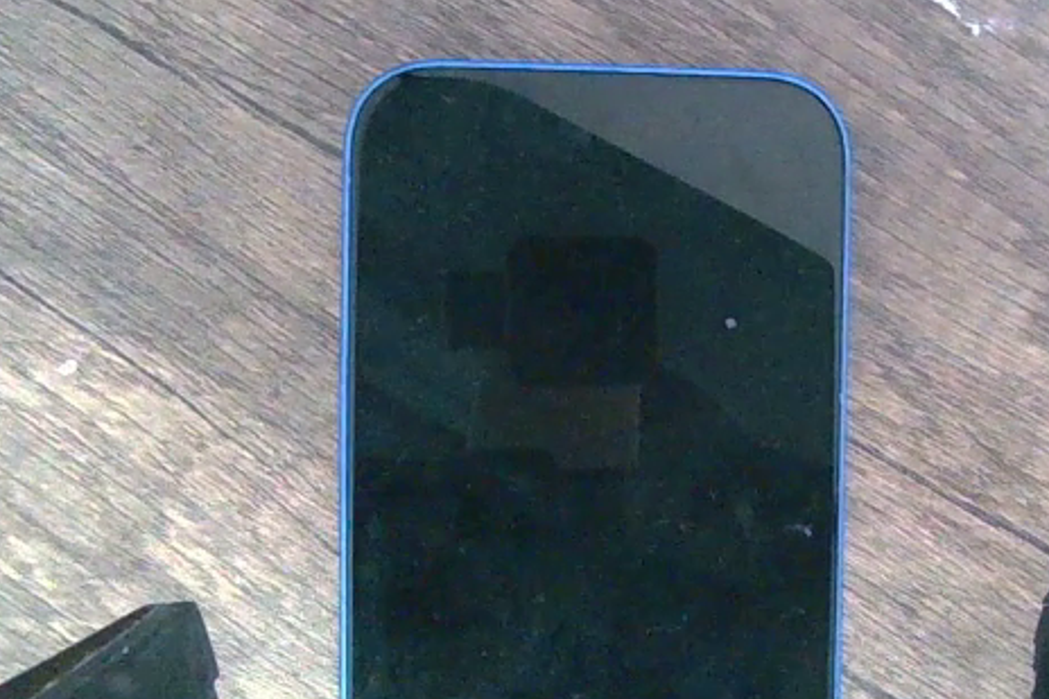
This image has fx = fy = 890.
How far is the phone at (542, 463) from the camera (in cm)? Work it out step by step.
Real size ≈ 7.1 cm
Endpoints: (342, 463), (844, 463)
Size in pixels = 844 - 342 = 502 px
Distance = focal length × real size / size in pixels = 890 × 7.1 / 502 = 12.6 cm
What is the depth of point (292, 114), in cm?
12.9
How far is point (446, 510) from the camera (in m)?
0.124
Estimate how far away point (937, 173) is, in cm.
13.4
